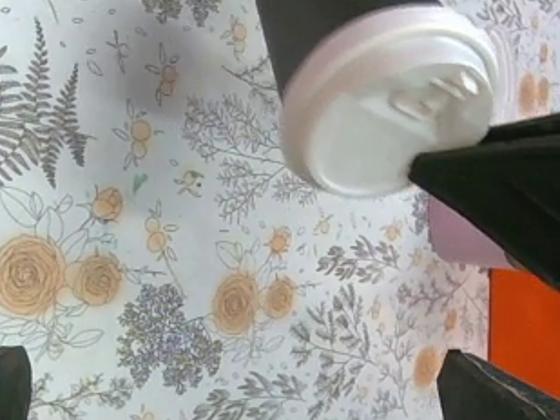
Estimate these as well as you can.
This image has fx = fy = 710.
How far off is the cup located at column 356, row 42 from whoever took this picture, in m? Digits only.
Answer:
0.261
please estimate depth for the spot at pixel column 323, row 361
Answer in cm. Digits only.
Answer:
51.8
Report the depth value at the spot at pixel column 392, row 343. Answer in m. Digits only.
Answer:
0.588
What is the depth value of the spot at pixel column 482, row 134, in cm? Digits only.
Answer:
30.1
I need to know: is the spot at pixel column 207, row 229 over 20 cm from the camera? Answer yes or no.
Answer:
Yes.
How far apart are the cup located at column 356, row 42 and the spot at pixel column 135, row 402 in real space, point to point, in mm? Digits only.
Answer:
235
